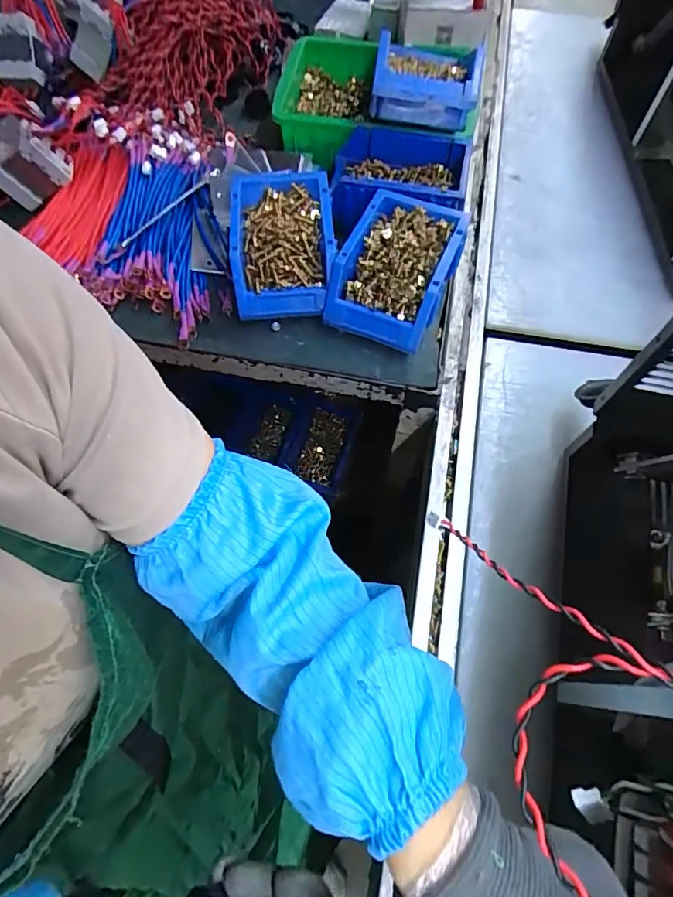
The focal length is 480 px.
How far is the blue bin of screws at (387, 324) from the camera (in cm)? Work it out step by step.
Edge pixels: (418, 199), (367, 338)
Physical size ≈ 16.0 cm
Size in the image = √((418 − 367)² + (338 − 199)²) = 148 px
Distance = focal length × physical size / size in the image = 480 × 16.0 / 148 = 51.9 cm
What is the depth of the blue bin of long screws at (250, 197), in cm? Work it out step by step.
Edge pixels: (282, 171), (282, 318)
Physical size ≈ 16.2 cm
Size in the image = 318 − 171 = 147 px
Distance = focal length × physical size / size in the image = 480 × 16.2 / 147 = 52.9 cm
